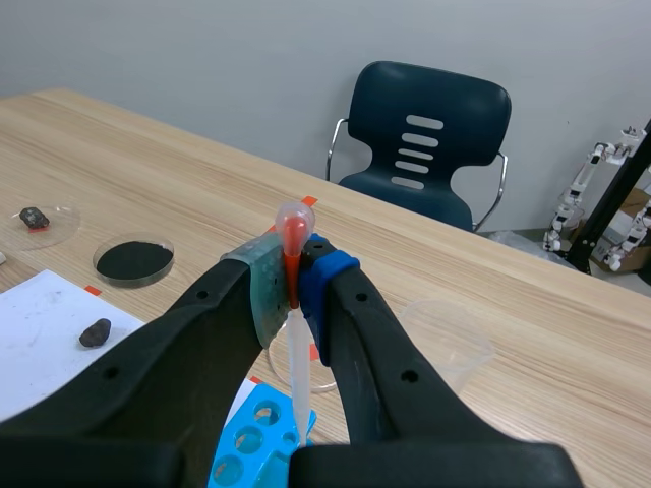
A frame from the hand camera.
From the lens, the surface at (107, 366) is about 0.064 metres away.
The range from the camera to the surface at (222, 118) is 1.247 metres.
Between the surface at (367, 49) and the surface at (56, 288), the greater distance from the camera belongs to the surface at (367, 49).
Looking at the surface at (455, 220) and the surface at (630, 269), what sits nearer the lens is the surface at (455, 220).
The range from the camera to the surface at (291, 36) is 1.117 metres.
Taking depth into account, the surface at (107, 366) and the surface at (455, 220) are 1.229 metres apart.
